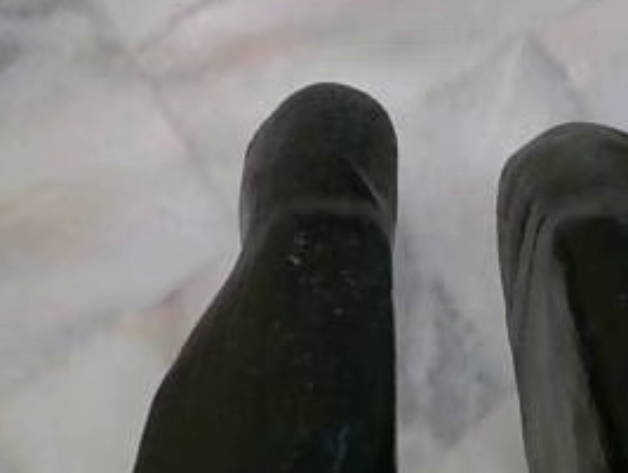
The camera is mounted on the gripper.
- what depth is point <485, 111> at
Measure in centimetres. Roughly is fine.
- 85 cm
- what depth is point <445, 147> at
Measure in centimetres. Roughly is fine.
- 85 cm
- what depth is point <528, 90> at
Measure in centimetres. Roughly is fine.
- 85 cm
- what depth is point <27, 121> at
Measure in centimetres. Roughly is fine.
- 90 cm
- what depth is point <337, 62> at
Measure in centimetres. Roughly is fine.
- 88 cm
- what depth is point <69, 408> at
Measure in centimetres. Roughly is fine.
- 86 cm
